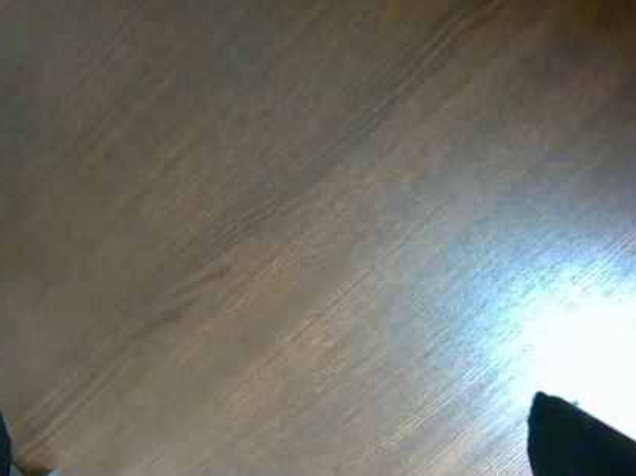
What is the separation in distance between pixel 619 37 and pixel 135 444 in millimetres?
481

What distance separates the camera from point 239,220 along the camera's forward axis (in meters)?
0.387

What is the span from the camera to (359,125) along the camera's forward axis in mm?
391

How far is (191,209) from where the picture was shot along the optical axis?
38.5 cm

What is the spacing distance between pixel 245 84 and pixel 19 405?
0.320 metres

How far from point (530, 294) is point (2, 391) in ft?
1.400

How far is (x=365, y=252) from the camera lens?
1.291 ft

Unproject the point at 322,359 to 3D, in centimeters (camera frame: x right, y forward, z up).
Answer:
(0.2, 39.4, -9.5)

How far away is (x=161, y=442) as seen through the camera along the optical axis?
388mm

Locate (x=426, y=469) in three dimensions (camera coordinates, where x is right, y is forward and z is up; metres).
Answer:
(0.083, 0.400, -0.180)

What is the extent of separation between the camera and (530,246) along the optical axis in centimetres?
40.1

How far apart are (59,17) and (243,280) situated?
0.256 metres

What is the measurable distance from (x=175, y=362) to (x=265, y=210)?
14.0 cm

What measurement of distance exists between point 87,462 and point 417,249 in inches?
12.43

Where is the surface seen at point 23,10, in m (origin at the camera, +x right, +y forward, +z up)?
(-0.235, 0.374, 0.183)

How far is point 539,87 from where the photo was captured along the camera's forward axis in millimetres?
399

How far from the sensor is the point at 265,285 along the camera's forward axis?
39.0 centimetres

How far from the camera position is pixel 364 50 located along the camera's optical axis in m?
0.390
